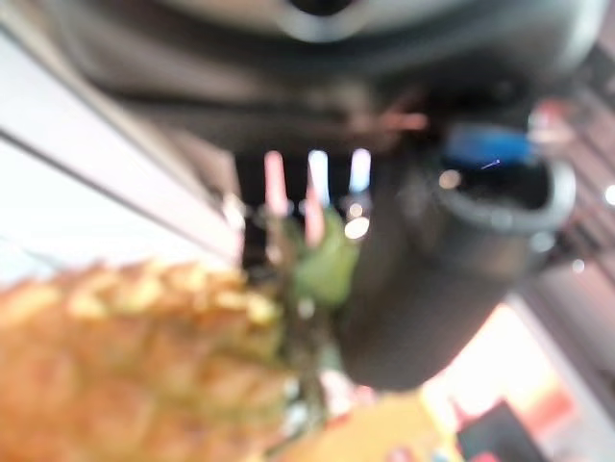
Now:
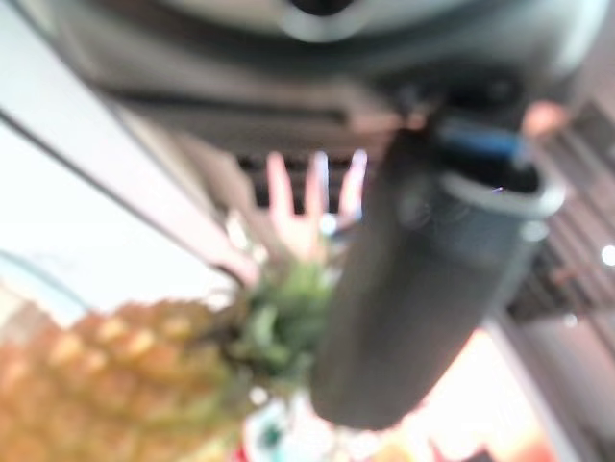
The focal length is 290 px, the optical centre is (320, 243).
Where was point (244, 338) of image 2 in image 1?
moved
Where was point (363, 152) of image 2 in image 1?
on the gripper
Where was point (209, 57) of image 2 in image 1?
on the gripper
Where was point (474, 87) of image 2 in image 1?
on the gripper
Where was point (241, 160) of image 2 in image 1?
on the gripper
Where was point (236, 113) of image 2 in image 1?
on the gripper
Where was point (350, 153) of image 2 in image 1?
on the gripper
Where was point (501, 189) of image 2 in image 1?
on the gripper
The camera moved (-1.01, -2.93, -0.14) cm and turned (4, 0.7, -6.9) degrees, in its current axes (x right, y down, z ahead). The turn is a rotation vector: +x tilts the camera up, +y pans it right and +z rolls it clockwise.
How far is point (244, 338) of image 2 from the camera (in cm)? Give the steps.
Same point in image 1: it moved, so can't triangulate
Depth: about 11.7 cm
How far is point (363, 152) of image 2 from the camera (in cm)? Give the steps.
Same point in image 1: it moves with the camera, so can't triangulate
Depth: about 6.7 cm
